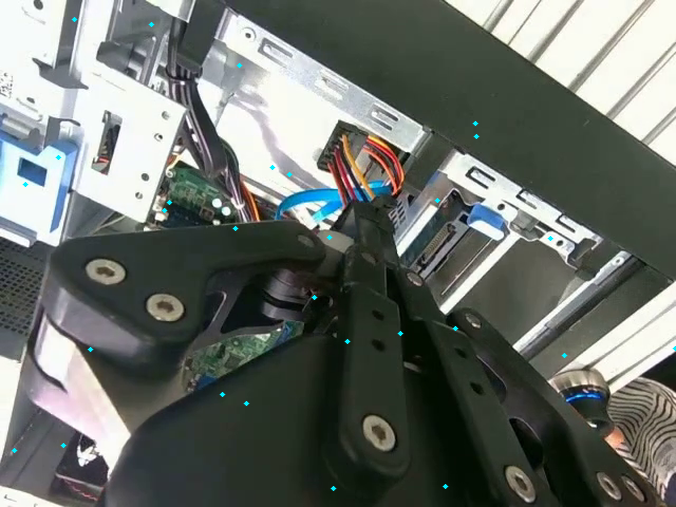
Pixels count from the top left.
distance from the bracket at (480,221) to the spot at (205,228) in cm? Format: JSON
{"value_cm": 12.8}

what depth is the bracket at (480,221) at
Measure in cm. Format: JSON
{"value_cm": 18.3}

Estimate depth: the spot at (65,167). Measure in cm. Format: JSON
{"value_cm": 17.1}

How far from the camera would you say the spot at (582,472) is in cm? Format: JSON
{"value_cm": 8.0}

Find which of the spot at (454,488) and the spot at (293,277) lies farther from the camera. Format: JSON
{"value": "spot at (293,277)"}

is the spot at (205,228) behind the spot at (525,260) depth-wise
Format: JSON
{"value": false}

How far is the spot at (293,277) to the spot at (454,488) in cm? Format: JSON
{"value_cm": 5.9}

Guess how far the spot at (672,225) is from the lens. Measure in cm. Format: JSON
{"value_cm": 16.9}

